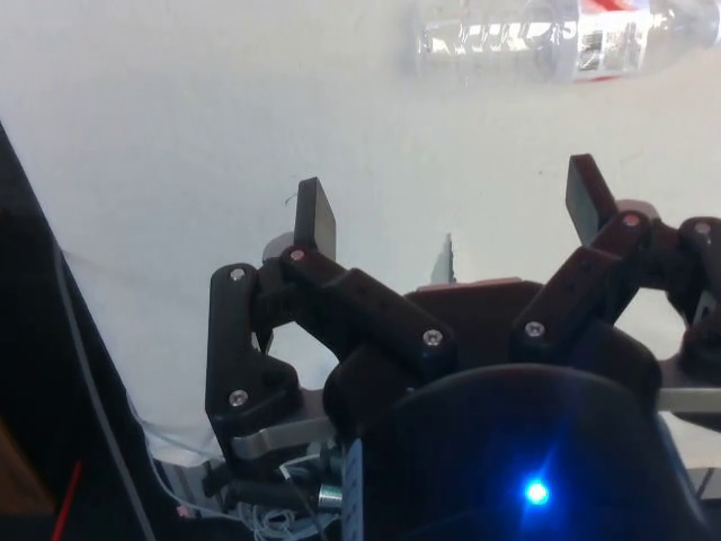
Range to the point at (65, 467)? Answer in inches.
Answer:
42 inches
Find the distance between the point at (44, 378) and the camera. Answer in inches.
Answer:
43 inches
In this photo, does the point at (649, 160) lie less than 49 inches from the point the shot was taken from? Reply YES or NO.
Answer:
YES
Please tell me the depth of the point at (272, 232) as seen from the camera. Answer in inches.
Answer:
26 inches
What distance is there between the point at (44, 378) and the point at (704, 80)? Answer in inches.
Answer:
39 inches
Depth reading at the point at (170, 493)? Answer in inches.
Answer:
38 inches
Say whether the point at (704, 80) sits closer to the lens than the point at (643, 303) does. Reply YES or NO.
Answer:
YES
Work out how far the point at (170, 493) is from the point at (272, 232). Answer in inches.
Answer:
20 inches
